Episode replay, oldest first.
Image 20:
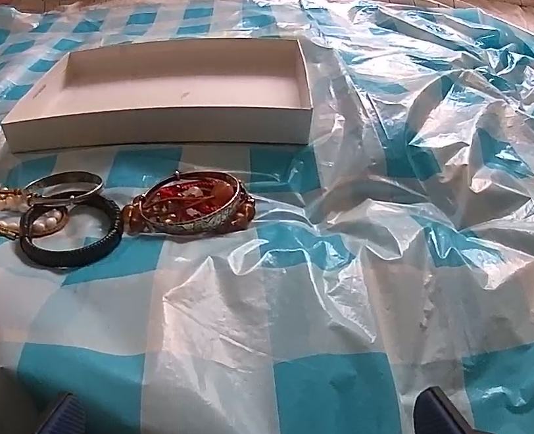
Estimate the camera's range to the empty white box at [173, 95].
Looks like 414 mm.
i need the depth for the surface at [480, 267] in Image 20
222 mm.
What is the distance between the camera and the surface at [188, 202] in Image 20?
Somewhere near 261 mm.
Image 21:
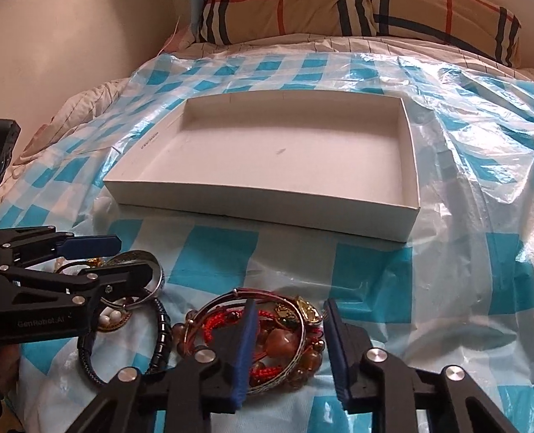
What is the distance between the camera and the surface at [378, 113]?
Somewhere near 267 mm.
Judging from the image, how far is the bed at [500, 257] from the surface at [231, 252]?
approx 187 mm
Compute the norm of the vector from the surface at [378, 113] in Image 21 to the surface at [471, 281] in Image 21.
It comes to 220 mm.
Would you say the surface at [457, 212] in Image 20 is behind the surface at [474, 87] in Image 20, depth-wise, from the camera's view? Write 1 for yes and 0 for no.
0
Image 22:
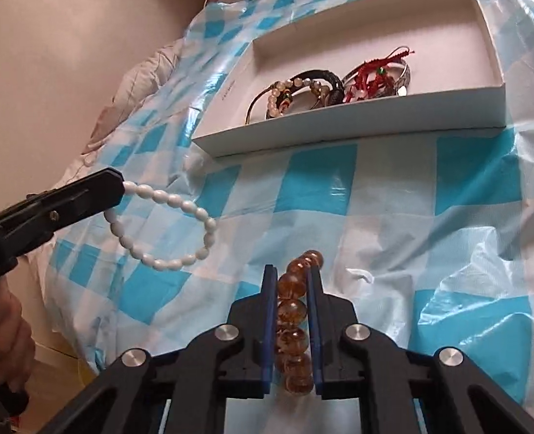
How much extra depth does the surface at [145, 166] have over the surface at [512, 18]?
Depth difference is 284 mm.
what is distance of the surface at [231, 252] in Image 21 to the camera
It's roughly 185 mm from the lens.
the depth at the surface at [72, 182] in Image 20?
Close to 304 mm.
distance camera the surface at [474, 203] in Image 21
About 142 mm from the camera.
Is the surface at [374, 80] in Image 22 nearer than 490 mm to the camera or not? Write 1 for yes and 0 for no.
1
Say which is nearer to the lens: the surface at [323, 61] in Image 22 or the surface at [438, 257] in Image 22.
The surface at [438, 257] in Image 22 is nearer.
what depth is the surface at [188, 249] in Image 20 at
It's about 232 mm away.
